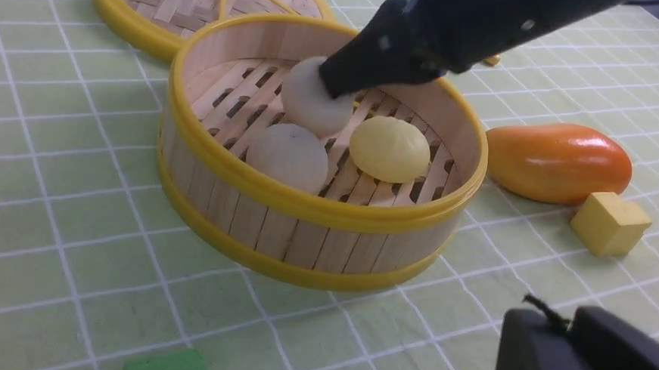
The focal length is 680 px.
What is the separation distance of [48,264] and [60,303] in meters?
0.027

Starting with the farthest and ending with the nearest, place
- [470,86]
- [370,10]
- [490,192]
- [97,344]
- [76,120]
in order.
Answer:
[370,10], [470,86], [490,192], [76,120], [97,344]

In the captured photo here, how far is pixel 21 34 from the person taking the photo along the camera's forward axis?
0.503 m

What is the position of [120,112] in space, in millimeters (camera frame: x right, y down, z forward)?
(-146, -51, 473)

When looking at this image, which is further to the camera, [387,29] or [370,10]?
[370,10]

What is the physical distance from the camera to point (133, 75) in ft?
1.668

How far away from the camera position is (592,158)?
53.4 centimetres

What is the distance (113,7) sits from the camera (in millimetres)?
537

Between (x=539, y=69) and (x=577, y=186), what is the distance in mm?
253

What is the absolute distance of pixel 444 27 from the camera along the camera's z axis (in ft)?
1.264

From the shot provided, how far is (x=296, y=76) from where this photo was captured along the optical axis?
46.1 cm

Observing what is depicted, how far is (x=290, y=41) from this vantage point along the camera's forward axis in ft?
1.741

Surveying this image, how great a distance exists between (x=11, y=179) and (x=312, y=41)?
0.246 metres

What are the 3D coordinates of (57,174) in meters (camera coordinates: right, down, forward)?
(-0.166, -0.006, 0.410)

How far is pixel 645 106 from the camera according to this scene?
0.763m

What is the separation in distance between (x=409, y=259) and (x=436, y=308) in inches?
1.41

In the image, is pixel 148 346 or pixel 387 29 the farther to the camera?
pixel 387 29

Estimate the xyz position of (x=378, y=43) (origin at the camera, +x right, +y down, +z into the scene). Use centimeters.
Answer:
(2.9, -8.5, 41.3)

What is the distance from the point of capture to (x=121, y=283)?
1.200 ft

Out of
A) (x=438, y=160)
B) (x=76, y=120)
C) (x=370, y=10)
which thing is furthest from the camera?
(x=370, y=10)

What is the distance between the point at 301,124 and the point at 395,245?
0.371 feet

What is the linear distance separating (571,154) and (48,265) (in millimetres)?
381

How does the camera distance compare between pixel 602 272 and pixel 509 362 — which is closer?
pixel 509 362
